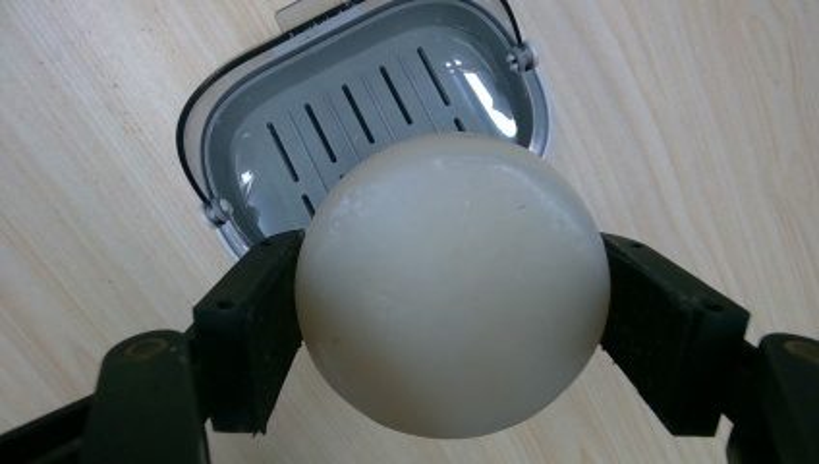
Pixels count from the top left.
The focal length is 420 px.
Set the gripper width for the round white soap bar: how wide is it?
61 mm
